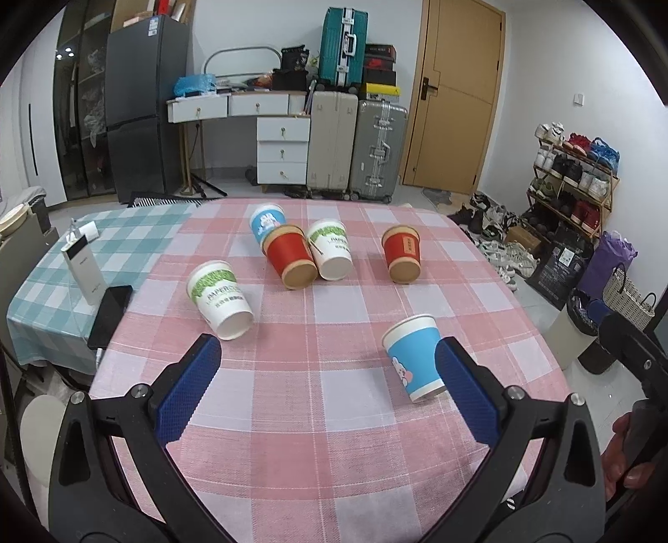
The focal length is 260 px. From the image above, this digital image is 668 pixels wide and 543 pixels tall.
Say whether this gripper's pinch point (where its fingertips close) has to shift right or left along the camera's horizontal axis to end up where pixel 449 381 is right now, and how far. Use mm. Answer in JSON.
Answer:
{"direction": "right", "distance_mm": 53}

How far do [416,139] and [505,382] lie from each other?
234.3cm

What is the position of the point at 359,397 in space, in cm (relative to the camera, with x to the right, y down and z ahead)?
(3.6, 15.1, 25.7)

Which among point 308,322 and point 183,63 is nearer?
point 308,322

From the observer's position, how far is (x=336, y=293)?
0.39 metres

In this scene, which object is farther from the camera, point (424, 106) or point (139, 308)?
point (424, 106)

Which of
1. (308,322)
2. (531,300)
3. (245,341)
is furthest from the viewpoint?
(531,300)

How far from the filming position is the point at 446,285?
0.43 m

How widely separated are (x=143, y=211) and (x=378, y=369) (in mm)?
909

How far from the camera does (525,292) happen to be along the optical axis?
3.831 ft

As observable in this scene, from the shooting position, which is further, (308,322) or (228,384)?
(308,322)

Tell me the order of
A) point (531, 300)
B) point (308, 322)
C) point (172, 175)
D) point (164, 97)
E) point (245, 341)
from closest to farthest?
point (245, 341) < point (308, 322) < point (531, 300) < point (164, 97) < point (172, 175)

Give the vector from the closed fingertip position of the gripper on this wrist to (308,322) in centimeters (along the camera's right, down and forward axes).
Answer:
(-2.6, 4.7, 21.1)

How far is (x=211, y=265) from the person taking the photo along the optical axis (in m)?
0.31

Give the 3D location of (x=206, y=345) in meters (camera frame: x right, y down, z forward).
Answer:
(-0.052, 0.036, 0.097)

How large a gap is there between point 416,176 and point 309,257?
2315mm

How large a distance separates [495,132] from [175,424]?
10.118 ft

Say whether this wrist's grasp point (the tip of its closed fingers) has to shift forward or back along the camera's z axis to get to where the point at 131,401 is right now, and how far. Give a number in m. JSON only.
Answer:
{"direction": "back", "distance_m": 0.074}

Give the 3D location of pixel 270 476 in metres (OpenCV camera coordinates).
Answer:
(-0.054, 0.202, 0.175)

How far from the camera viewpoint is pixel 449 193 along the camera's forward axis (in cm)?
241.7

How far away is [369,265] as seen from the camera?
462mm

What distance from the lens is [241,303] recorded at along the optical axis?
28.9 cm

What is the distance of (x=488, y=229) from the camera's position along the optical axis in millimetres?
1566

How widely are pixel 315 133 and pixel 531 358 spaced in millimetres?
1670

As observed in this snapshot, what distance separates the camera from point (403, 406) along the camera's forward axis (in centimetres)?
25.0

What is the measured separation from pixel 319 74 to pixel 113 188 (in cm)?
190.1

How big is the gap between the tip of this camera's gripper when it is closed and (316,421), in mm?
165
